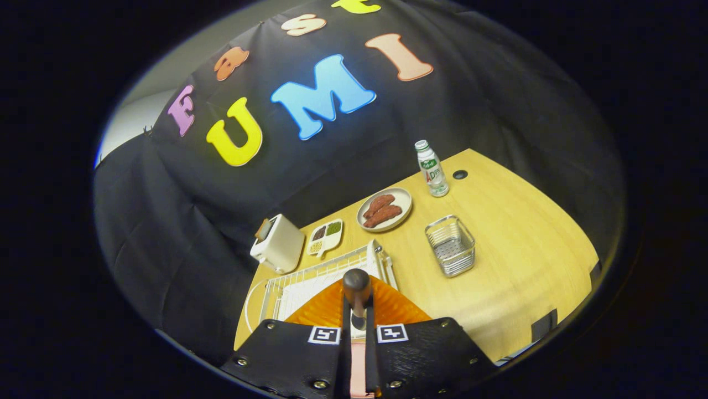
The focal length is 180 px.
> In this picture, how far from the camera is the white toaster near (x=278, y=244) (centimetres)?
approximately 57.1 cm
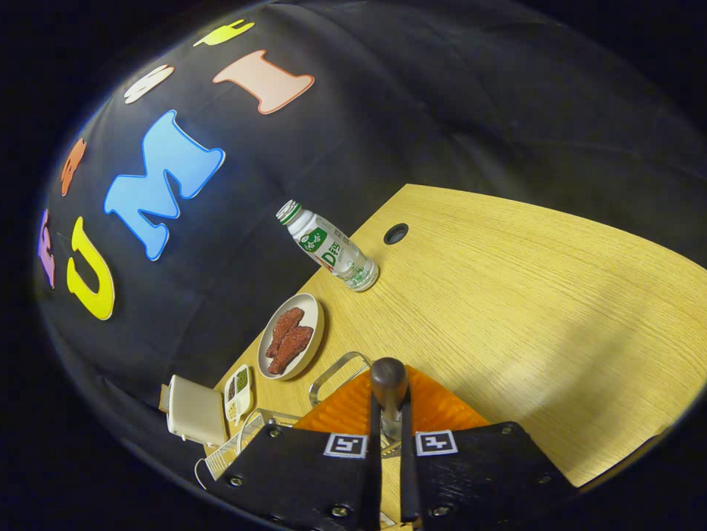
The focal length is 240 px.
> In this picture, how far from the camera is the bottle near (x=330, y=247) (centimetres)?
approximately 35.7 cm
